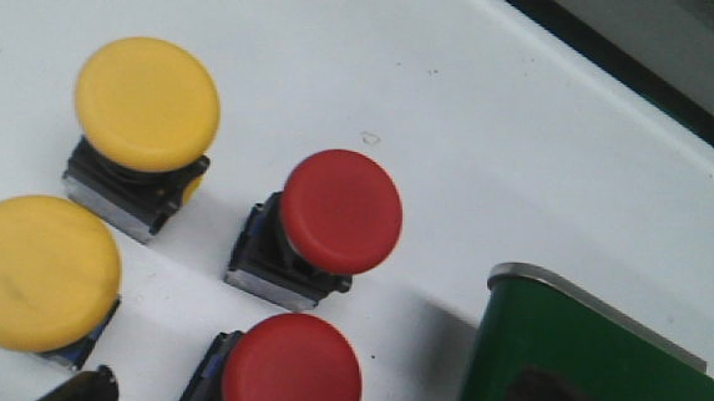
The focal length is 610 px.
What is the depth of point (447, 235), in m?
0.280
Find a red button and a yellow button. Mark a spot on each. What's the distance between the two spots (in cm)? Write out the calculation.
Red button: at (292, 382), depth ≈ 16.0 cm
Yellow button: at (34, 264), depth ≈ 14.6 cm
Offset across the image ≈ 6.8 cm
Depth offset = 16.0 - 14.6 = 1.4 cm
Straight-line distance = sqrt(offset across the image^2 + depth offset^2) = sqrt(6.8^2 + 1.4^2) = 6.9 cm
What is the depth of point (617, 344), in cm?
20.7
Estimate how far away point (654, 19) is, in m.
0.309
